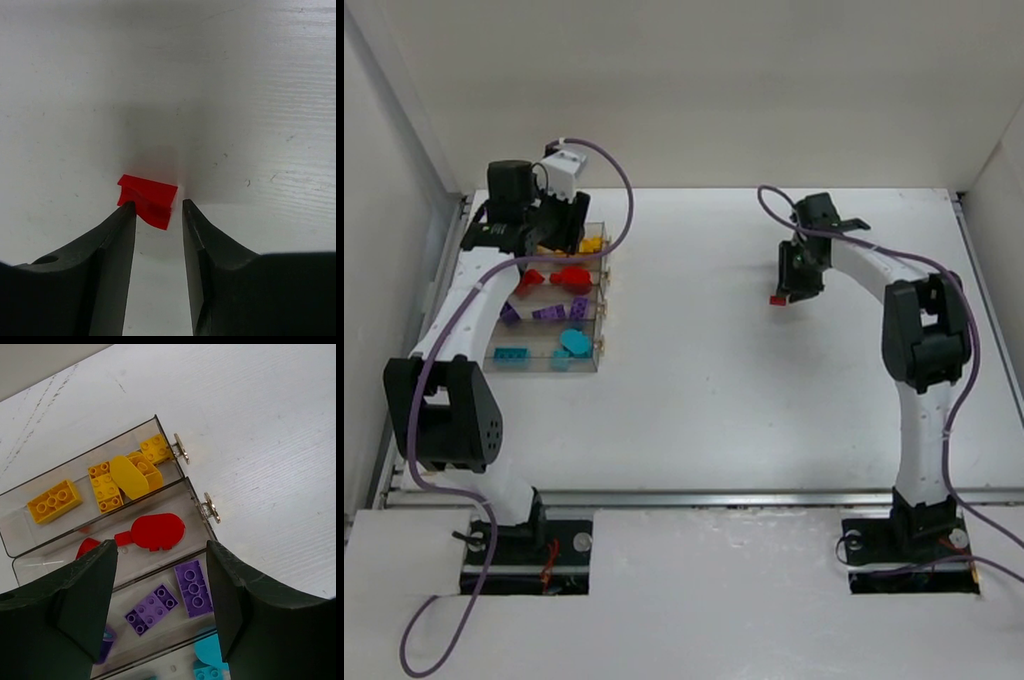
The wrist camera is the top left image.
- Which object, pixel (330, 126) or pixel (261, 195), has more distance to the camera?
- pixel (261, 195)
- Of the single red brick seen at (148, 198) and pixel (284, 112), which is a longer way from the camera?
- the single red brick seen at (148, 198)
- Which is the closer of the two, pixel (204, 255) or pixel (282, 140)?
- pixel (204, 255)
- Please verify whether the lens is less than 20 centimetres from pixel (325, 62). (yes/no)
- yes
